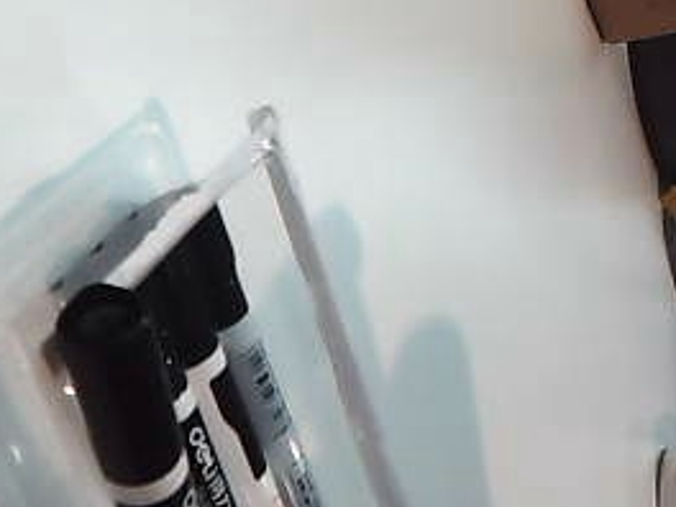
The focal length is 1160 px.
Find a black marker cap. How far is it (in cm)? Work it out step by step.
Position in the image: (108, 339)
Edges: (89, 288), (154, 480)
Span in pixels = sqrt((154 - 89)**2 + (480 - 288)**2) = 203 px
True span ~ 3.3 cm
Depth = focal length * true span / span in pixels = 1160 * 3.3 / 203 = 18.9 cm
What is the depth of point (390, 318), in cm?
37.2
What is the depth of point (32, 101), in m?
0.239
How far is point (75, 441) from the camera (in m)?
0.225
